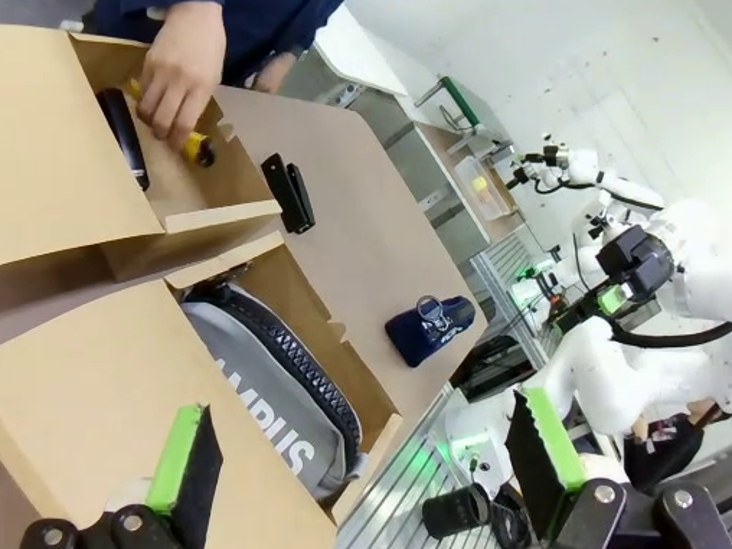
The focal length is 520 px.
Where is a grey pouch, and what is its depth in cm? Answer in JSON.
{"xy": [304, 415], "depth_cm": 40.1}
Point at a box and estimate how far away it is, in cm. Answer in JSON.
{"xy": [74, 401], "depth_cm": 25.7}
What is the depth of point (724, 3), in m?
2.391
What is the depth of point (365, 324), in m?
0.751
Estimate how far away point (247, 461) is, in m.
0.343
